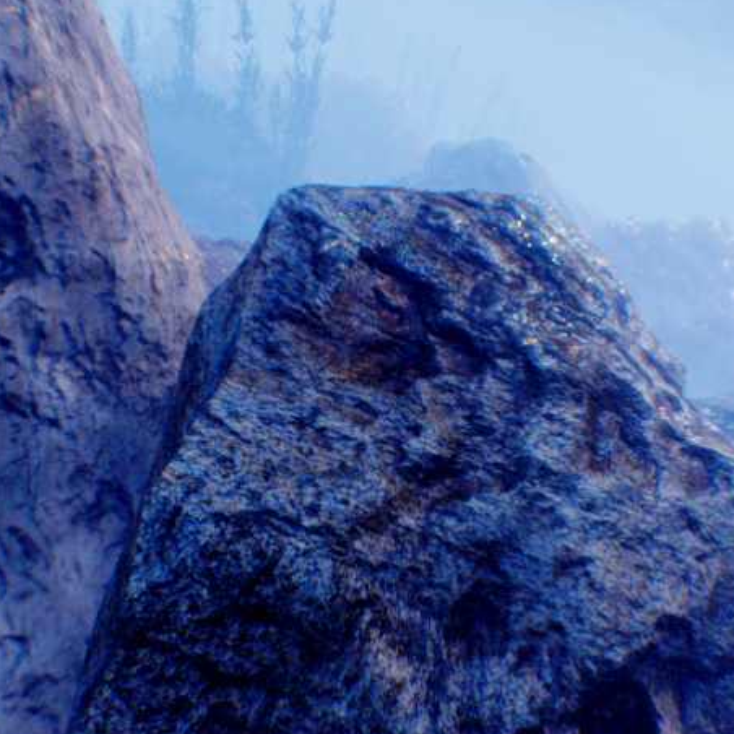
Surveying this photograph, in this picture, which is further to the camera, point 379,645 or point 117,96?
point 117,96

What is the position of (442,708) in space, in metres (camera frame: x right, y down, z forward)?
(0.38, 1.71, 2.41)

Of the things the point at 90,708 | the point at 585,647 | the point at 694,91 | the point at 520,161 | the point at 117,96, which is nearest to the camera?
the point at 90,708

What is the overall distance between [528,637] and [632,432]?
1729 millimetres

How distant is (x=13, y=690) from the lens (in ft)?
11.8

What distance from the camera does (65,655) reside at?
3885 millimetres

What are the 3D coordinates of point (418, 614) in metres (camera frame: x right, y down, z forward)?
(0.27, 1.28, 2.55)

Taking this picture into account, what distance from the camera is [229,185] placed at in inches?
854

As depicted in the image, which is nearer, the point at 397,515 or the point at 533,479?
the point at 397,515

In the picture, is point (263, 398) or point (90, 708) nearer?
point (90, 708)

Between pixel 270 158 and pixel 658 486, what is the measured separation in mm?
24336

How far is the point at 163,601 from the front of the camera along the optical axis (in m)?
2.15

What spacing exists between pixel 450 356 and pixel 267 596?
180 cm

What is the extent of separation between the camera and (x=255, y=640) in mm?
2237

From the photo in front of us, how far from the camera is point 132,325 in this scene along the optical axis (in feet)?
14.2

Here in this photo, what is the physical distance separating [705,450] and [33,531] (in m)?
5.24

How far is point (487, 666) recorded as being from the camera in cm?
261

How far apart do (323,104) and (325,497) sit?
108ft

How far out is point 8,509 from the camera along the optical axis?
12.6ft

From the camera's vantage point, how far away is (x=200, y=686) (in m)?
2.17

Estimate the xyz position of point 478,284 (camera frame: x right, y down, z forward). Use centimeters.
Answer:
(78, -55, 364)

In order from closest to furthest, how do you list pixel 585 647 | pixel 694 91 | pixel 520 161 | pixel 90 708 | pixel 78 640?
pixel 90 708 < pixel 585 647 < pixel 78 640 < pixel 520 161 < pixel 694 91

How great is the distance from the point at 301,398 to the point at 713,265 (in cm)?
2466
